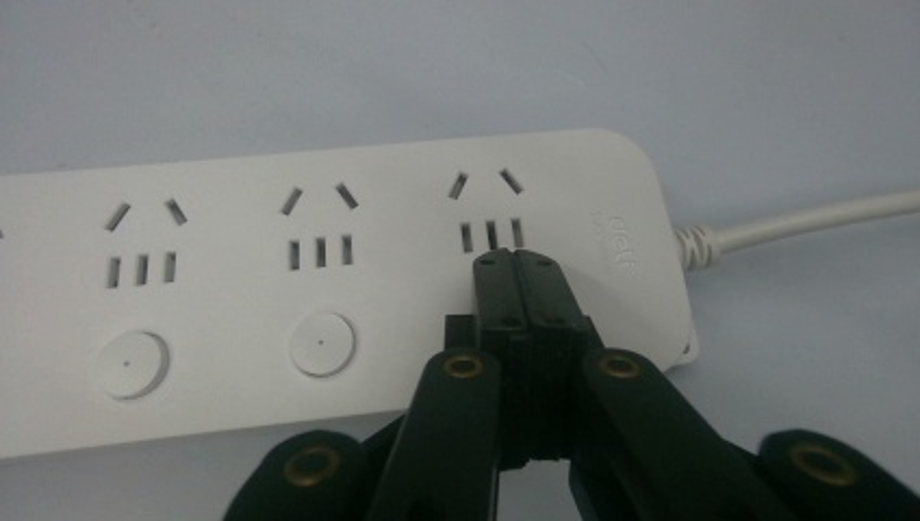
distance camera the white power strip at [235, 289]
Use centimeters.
11.1 centimeters from the camera.

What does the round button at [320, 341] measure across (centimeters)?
About 1.5 centimeters.

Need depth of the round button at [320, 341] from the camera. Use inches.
Approximately 4.2 inches.

